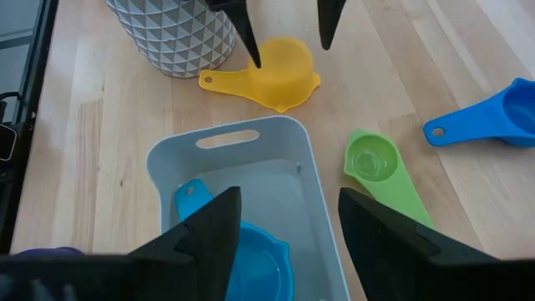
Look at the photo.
If columns are counted from the image's left edge, is the green cup near (x=380, y=170)'s column number minus the teal cup near (x=250, y=259)'s positive or negative?
Answer: positive
If a printed copy of the photo were rotated by 180 degrees once, where would the green cup near (x=380, y=170) be, right or left?
Answer: left
